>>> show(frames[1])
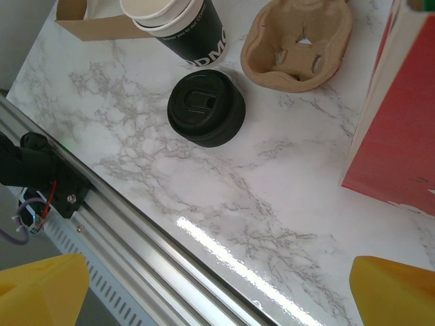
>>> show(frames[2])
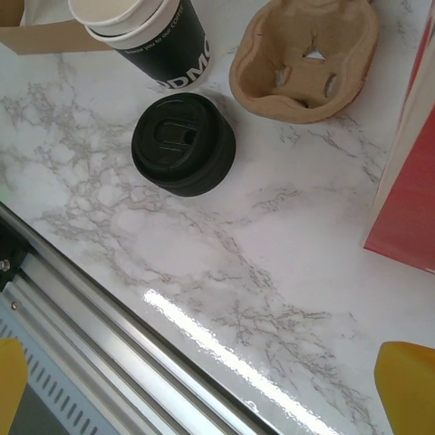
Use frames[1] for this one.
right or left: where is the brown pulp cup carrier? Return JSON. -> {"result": "right"}
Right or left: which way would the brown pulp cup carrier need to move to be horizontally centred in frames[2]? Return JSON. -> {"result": "left"}
